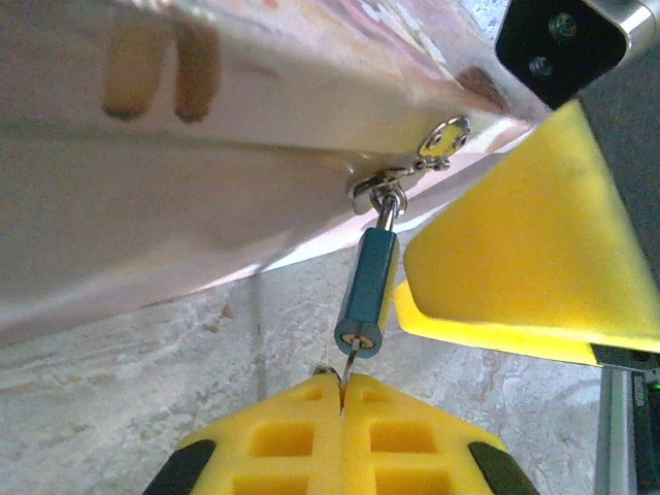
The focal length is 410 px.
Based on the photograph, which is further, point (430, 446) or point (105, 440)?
point (105, 440)

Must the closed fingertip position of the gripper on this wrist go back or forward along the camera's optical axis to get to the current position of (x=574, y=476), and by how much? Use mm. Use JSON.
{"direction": "forward", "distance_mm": 113}

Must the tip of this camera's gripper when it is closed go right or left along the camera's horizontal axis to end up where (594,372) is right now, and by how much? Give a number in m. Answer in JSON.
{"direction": "right", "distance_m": 0.197}

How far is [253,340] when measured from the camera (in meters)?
0.125

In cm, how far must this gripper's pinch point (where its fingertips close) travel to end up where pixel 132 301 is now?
5.4

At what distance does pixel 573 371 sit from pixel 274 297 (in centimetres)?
24.0

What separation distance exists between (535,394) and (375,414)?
193 mm

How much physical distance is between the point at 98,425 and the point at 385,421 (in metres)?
0.063

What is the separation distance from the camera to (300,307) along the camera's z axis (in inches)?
5.70

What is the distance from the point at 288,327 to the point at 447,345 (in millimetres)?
92

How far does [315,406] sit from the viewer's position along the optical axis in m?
0.075

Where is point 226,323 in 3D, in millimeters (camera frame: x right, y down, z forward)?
(-31, 23, 122)

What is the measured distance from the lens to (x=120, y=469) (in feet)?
0.284

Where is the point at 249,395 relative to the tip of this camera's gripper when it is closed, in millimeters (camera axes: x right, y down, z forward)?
(-24, 7, 21)

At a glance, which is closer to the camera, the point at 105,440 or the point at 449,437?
the point at 449,437

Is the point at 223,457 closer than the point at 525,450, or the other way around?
the point at 223,457

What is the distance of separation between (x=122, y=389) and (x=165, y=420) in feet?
0.042

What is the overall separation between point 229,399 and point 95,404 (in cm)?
3.3

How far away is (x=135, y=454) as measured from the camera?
0.294 ft

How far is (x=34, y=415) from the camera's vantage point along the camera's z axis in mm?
82

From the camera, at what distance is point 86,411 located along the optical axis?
0.288 feet

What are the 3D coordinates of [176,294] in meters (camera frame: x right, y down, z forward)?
(-0.042, 0.013, 0.112)

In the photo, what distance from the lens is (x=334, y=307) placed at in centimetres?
15.6

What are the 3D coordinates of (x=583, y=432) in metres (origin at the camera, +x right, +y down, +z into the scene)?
(0.152, 0.110, 0.238)

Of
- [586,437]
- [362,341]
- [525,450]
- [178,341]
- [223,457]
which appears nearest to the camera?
[223,457]

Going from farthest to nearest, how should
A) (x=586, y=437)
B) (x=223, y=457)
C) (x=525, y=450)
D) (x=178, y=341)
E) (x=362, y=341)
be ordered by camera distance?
1. (x=586, y=437)
2. (x=525, y=450)
3. (x=178, y=341)
4. (x=362, y=341)
5. (x=223, y=457)

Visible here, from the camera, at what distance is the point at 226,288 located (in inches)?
5.05
